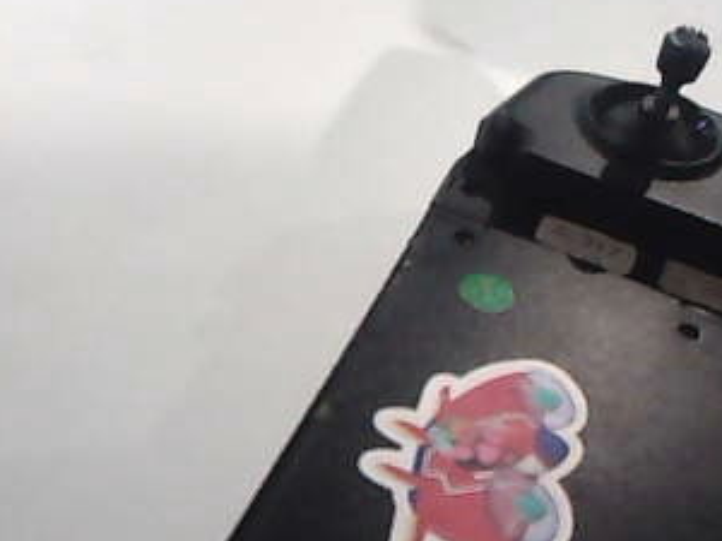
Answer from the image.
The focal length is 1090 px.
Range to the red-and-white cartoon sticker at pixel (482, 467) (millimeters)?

That's 165 millimeters.

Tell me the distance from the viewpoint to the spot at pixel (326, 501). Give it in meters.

Its depth is about 0.155 meters.

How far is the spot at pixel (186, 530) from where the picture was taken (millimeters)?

Roughly 180 millimeters from the viewpoint.

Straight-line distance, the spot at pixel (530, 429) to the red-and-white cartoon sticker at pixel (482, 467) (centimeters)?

About 1.2 centimeters, straight-line.

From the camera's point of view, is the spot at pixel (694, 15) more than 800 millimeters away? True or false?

false

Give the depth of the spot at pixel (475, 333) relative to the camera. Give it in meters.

The depth is 0.187 meters.

